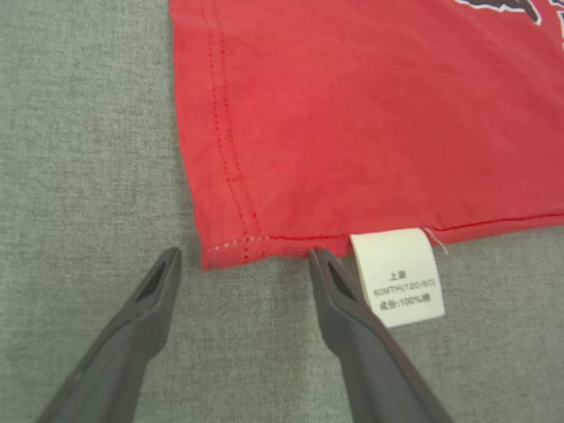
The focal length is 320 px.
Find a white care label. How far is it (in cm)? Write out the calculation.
Pixel: (394, 255)
Edge pixels: (389, 231), (409, 323)
Span in pixels = √((409 - 389)² + (323 - 231)²) = 94 px
True span ≈ 2.9 cm
Depth = focal length × true span / span in pixels = 320 × 2.9 / 94 = 9.9 cm
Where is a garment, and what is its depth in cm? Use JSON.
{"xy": [453, 114], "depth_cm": 13.5}
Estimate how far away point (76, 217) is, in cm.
9.4
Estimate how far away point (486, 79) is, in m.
0.15
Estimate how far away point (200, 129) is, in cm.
10.7
